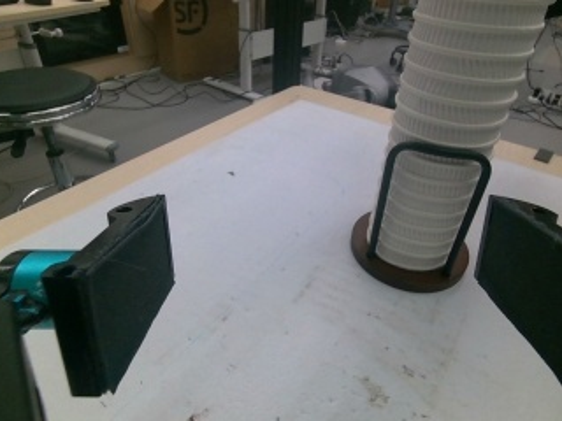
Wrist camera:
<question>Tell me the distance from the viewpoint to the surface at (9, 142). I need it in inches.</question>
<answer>Roughly 72.0 inches.</answer>
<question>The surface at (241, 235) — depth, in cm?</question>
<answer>37.2 centimetres.</answer>
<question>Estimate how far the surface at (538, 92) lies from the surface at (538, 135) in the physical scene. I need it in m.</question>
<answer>About 0.595 metres.</answer>
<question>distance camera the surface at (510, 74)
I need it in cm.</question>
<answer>Depth: 23.0 centimetres.</answer>
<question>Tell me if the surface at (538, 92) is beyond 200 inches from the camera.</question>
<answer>no</answer>
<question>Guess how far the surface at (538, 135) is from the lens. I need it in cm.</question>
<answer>It's about 217.1 centimetres away.</answer>
